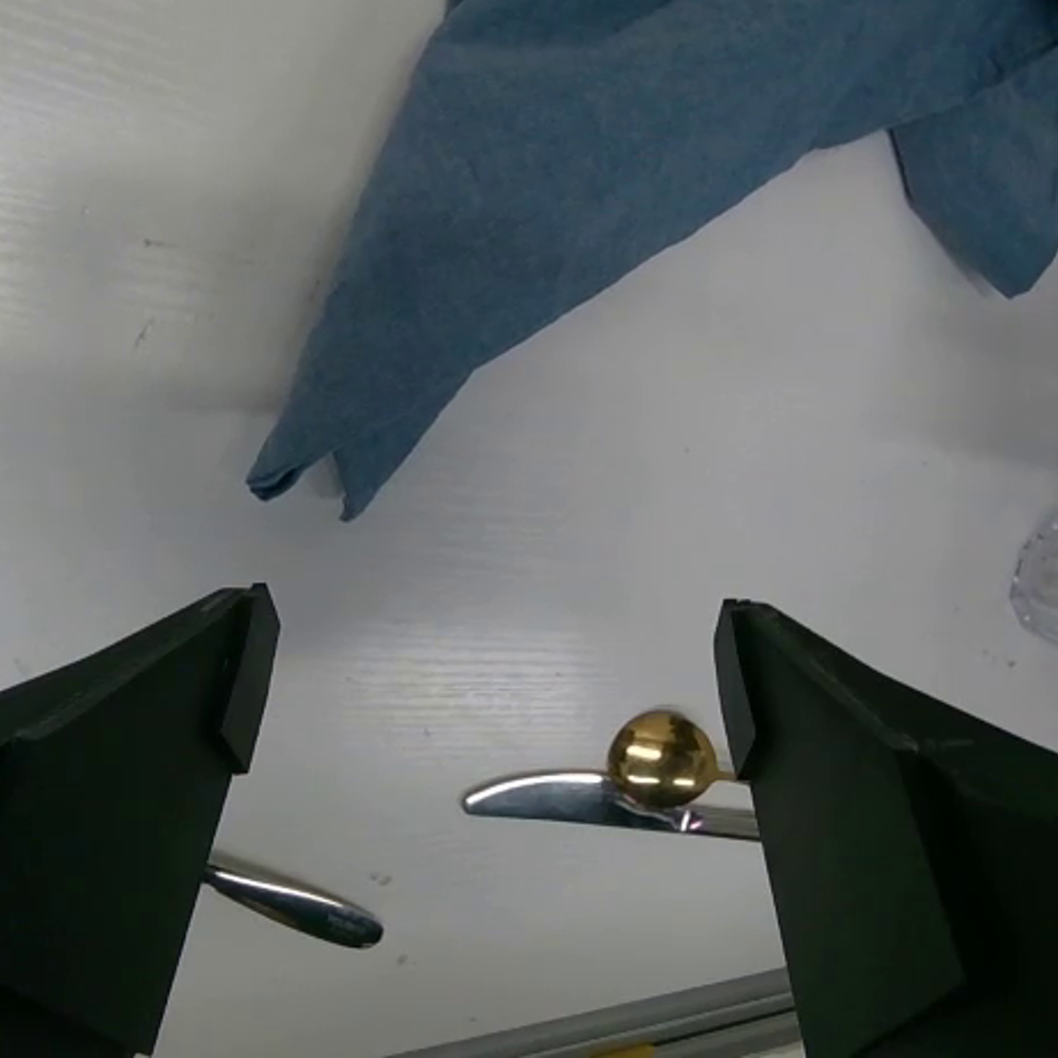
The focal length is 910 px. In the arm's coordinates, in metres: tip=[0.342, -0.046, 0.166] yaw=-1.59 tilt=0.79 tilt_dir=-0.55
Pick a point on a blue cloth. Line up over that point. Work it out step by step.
Blue cloth: pixel (600, 104)
Spot straight below the gripper: (287, 472)
Offset right in the image ≈ 0.077 m
Offset up in the image ≈ 0.104 m
Image right, in the arm's axes = (cos(yaw), sin(yaw)) = (cos(-1.59), sin(-1.59)) = (-0.019, -1.000)
Image up, in the arm's axes = (-sin(yaw), cos(yaw)) = (1.000, -0.019)
Move = offset right · image right + offset up · image up = 0.077 · (-0.019, -1.000) + 0.104 · (1.000, -0.019) = (0.103, -0.079) m
New position = tip + move = (0.342, -0.046) + (0.103, -0.079) = (0.445, -0.125) m
Length of the move = √(0.103² + (-0.079)²) = 0.130 m
Lined up before moving (within 0.02 m)? 0.130 ≥ 0.02, so no
